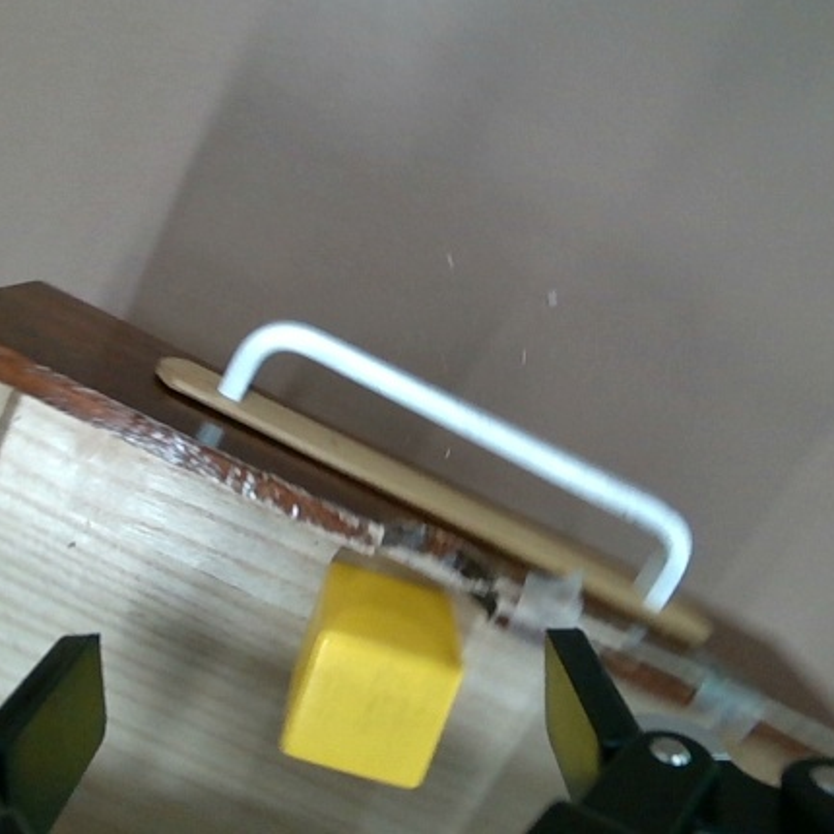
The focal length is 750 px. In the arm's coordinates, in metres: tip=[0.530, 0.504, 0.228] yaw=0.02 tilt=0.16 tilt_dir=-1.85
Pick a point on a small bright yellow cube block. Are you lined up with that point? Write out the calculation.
Small bright yellow cube block: pixel (377, 673)
Spot straight below the gripper: (341, 549)
Offset right in the image ~ 0.009 m
Offset up in the image ~ -0.051 m
Image right, in the arm's axes = (cos(yaw), sin(yaw)) = (cos(0.02), sin(0.02)) = (1.000, 0.020)
Image up, in the arm's axes = (-sin(yaw), cos(yaw)) = (-0.020, 1.000)
Move = offset right * image right + offset up * image up = 0.009 * (1.000, 0.020) + (-0.051) * (-0.020, 1.000) = (0.010, -0.051) m
Target = tip + move = (0.530, 0.504) + (0.010, -0.051) = (0.540, 0.453) m
Length of the move = sqrt(0.010**2 + (-0.051)**2) = 0.052 m
Lined up (within 0.02 m)? 0.052 >= 0.02, so no
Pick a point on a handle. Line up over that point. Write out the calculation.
Handle: pixel (557, 466)
Spot straight below the gripper: (341, 549)
Offset right in the image ~ 0.065 m
Offset up in the image ~ 0.008 m
Image right, in the arm's axes = (cos(yaw), sin(yaw)) = (cos(0.02), sin(0.02)) = (1.000, 0.020)
Image up, in the arm's axes = (-sin(yaw), cos(yaw)) = (-0.020, 1.000)
Move = offset right * image right + offset up * image up = 0.065 * (1.000, 0.020) + 0.008 * (-0.020, 1.000) = (0.065, 0.009) m
Target = tip + move = (0.530, 0.504) + (0.065, 0.009) = (0.595, 0.513) m
Length of the move = sqrt(0.065**2 + 0.009**2) = 0.066 m
Already lined up (within 0.02 m)? 0.066 >= 0.02, so no
